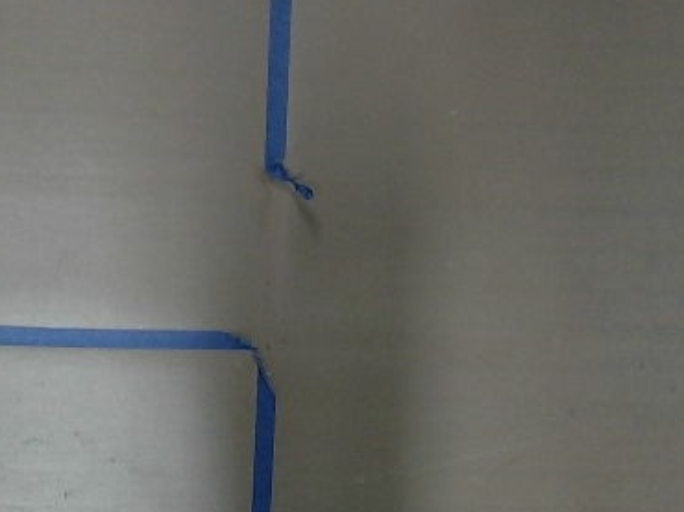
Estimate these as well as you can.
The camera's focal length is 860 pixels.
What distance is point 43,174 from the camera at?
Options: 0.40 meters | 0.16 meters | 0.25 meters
0.40 meters

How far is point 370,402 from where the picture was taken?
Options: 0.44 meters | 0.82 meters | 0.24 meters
0.44 meters

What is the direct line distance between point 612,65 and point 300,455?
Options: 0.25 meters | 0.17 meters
0.25 meters

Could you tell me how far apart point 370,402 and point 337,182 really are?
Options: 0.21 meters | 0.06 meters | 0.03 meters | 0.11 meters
0.11 meters

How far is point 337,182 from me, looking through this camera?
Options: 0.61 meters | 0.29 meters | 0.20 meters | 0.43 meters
0.43 meters

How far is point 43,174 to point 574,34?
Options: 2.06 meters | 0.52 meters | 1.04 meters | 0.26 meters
0.26 meters

